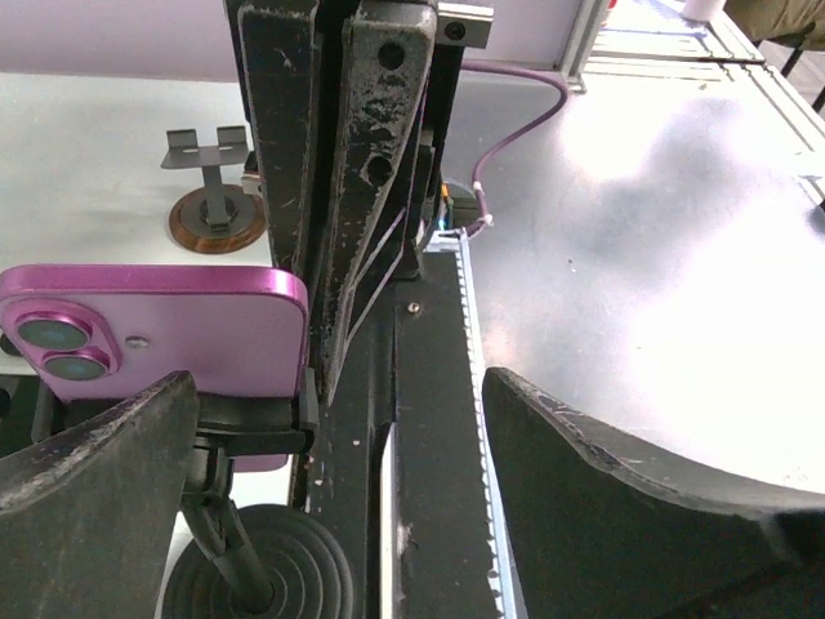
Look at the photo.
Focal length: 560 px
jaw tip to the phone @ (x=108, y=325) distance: 0.058 meters.
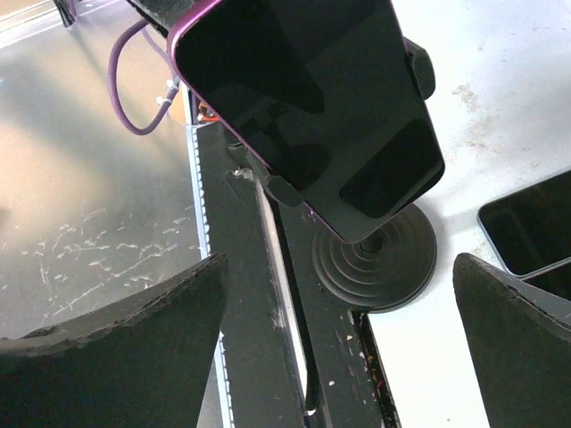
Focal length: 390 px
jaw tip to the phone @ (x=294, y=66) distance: 0.073 meters.
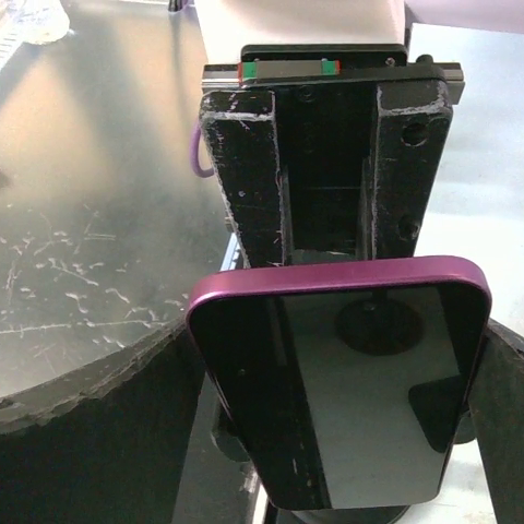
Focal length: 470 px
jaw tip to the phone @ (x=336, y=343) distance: 0.035 meters.
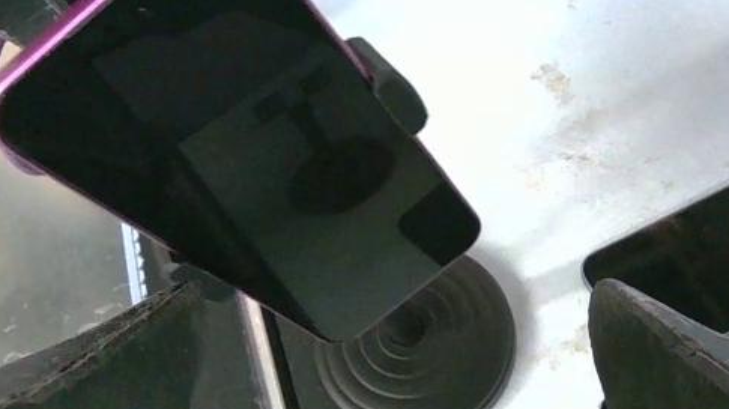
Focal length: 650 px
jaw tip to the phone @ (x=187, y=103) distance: 0.064 meters.
